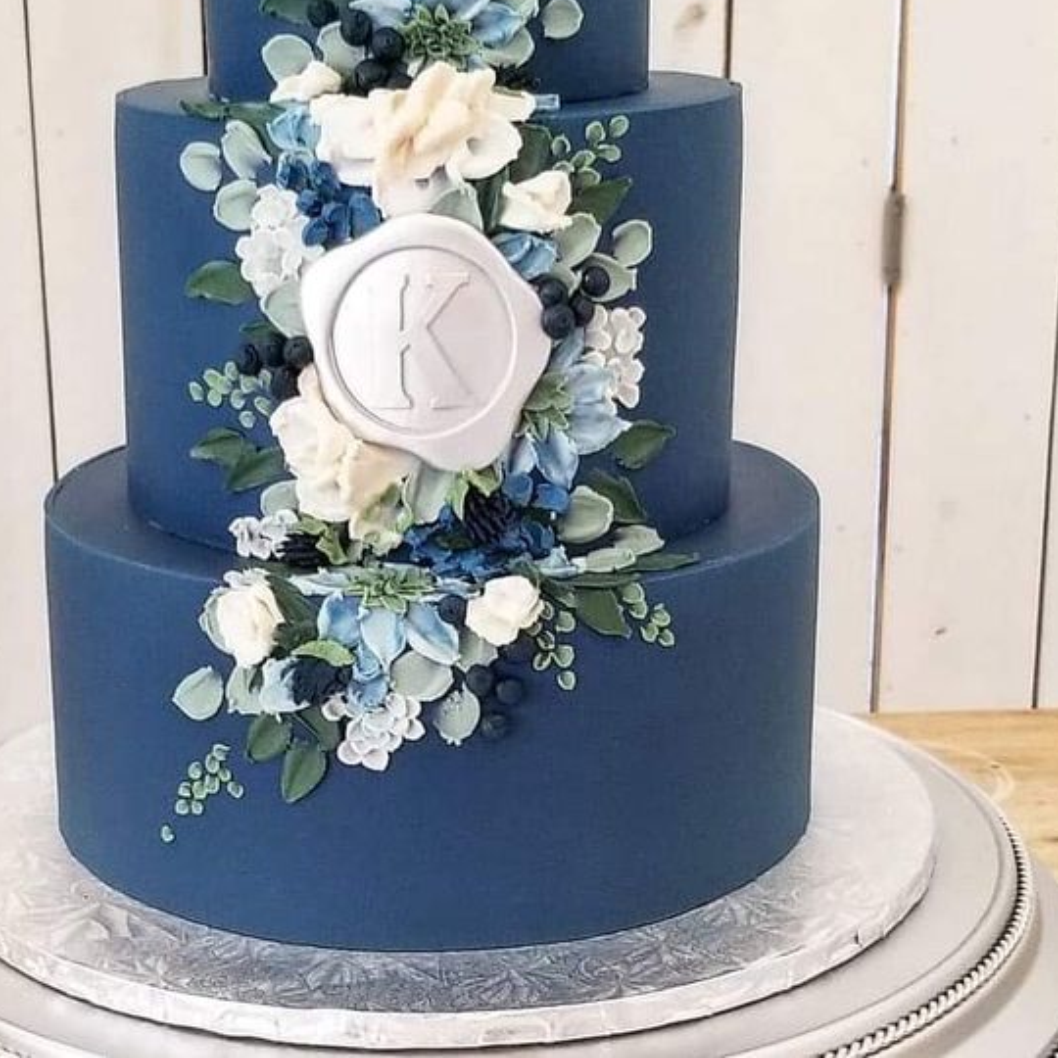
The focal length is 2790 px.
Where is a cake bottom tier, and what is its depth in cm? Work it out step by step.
Position in the image: (441, 810)
Edges: (59, 757), (806, 745)
Size in the image = sqrt((806 - 59)**2 + (757 - 745)**2) = 747 px
Real size ~ 25.1 cm
Distance from the camera = focal length * real size / size in the image = 2790 * 25.1 / 747 = 93.7 cm
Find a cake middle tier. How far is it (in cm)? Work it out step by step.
Position in the image: (639, 339)
Edges: (122, 322), (733, 275)
Size in the image = sqrt((733 - 122)**2 + (322 - 275)**2) = 613 px
Real size ~ 21.0 cm
Distance from the camera = focal length * real size / size in the image = 2790 * 21.0 / 613 = 95.6 cm
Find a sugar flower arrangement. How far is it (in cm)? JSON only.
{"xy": [477, 153], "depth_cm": 89.3}
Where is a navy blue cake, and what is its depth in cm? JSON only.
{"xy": [430, 355], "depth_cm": 89.4}
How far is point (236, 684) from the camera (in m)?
0.920
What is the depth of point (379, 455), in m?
0.901
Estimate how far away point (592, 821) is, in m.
0.927
